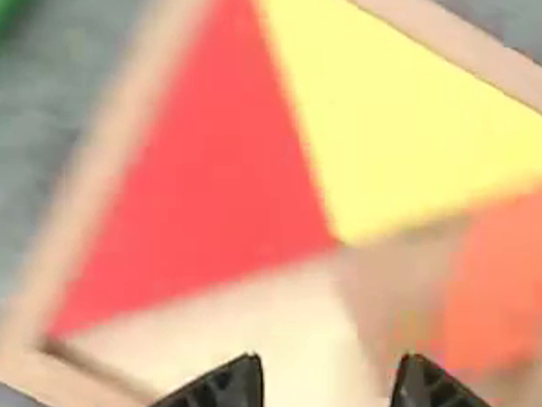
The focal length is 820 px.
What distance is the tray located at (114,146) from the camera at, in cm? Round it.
The camera is 20 cm from the tray located at (114,146).

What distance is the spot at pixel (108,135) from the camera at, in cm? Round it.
The camera is 20 cm from the spot at pixel (108,135).

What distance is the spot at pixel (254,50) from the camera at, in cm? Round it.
The camera is 20 cm from the spot at pixel (254,50).

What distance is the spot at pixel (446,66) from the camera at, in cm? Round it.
The camera is 20 cm from the spot at pixel (446,66).

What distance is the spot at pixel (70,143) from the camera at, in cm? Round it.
The camera is 20 cm from the spot at pixel (70,143).

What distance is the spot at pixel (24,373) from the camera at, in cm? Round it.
The camera is 19 cm from the spot at pixel (24,373).

